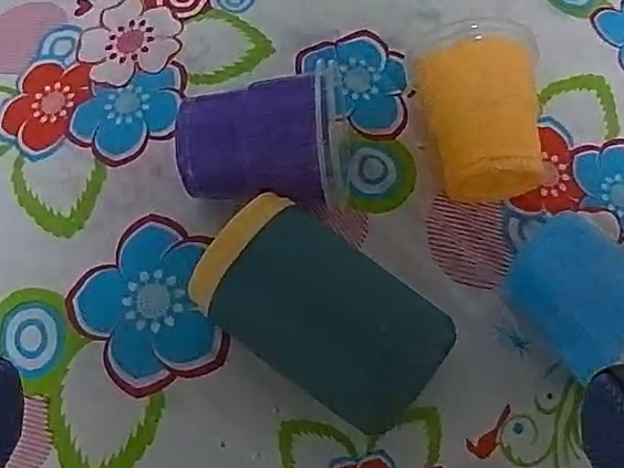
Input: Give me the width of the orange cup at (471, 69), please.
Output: about 0.061 m
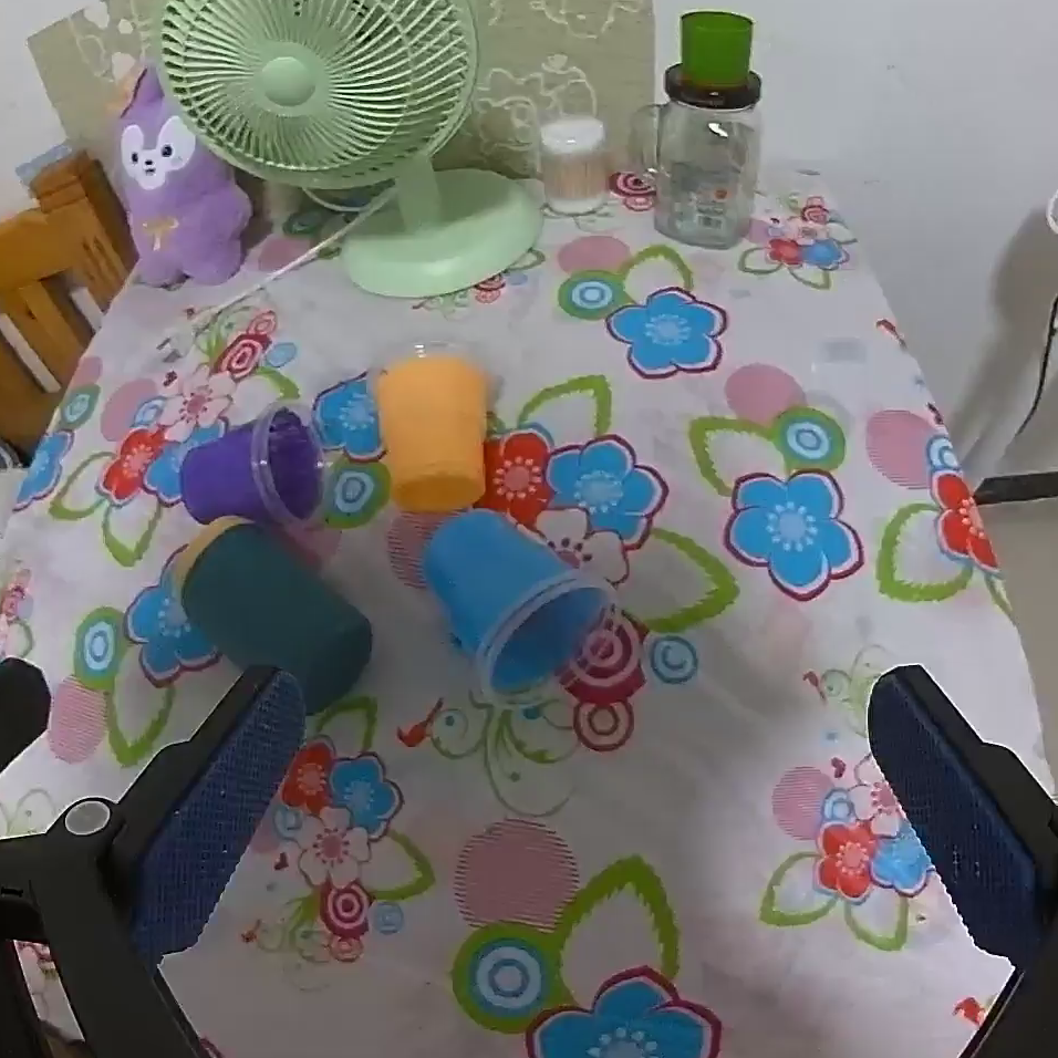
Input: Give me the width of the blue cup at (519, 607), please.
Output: about 0.061 m
